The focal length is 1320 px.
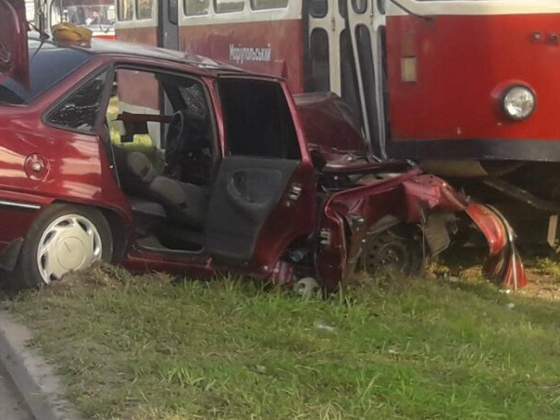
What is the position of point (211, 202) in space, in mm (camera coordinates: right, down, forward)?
(-417, -48, 8028)

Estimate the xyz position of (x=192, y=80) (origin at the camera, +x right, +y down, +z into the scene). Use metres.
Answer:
(-0.54, -0.81, 8.24)

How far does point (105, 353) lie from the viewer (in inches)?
244

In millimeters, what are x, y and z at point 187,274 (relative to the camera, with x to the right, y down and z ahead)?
(-563, 390, 8031)

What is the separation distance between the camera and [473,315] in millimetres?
7556

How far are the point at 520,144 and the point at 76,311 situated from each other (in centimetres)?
323

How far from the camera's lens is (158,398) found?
547cm

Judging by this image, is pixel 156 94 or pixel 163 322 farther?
pixel 156 94

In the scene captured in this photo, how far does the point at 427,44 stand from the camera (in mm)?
8946

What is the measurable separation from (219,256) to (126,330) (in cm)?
142

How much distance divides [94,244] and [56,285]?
1.20 feet

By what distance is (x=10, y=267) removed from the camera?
7.44 m

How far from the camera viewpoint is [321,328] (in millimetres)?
6916

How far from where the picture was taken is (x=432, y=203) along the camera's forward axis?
26.8 feet

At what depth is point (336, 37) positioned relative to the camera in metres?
10.4

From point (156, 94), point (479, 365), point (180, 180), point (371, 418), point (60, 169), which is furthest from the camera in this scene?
point (156, 94)

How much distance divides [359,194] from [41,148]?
77.7 inches

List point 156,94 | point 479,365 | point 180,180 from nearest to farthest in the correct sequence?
point 479,365 → point 180,180 → point 156,94

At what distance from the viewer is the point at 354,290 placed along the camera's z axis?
7948 mm

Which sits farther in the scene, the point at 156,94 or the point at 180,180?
the point at 156,94

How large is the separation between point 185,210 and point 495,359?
8.75ft

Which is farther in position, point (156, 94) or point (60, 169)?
point (156, 94)

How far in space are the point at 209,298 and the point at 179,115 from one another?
2061mm
